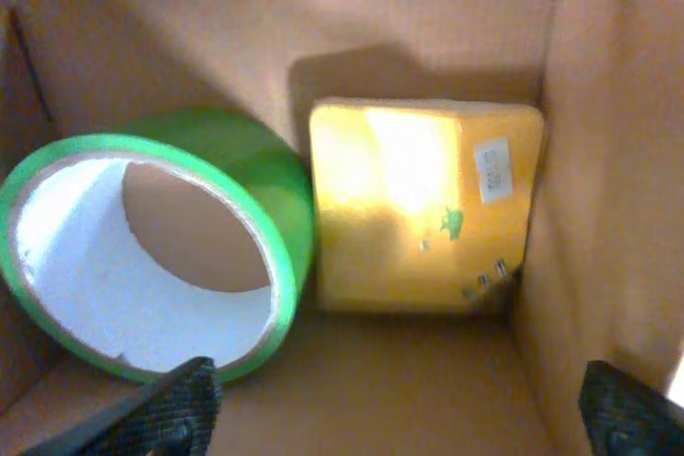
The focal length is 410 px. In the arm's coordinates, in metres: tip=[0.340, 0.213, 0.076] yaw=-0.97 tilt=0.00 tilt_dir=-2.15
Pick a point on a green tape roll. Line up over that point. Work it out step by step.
Green tape roll: at (136, 318)
Going straight down, the gripper lands at: (402, 241)
Gap right in the image ~ -0.102 m
Gap up in the image ~ -0.027 m
Image right, in the arm's axes = (cos(yaw), sin(yaw)) = (cos(-0.97), sin(-0.97)) = (0.565, -0.825)
Image up, in the arm's axes = (-sin(yaw), cos(yaw)) = (0.825, 0.565)
Move = gap right * image right + gap up * image up = -0.102 * (0.565, -0.825) + (-0.027) * (0.825, 0.565) = (-0.080, 0.069) m
Target = tip + move = (0.340, 0.213) + (-0.080, 0.069) = (0.260, 0.282) m
Length of the move = sqrt((-0.080)**2 + 0.069**2) = 0.106 m
Lined up to begin with (within 0.02 m)? 0.106 >= 0.02, so no
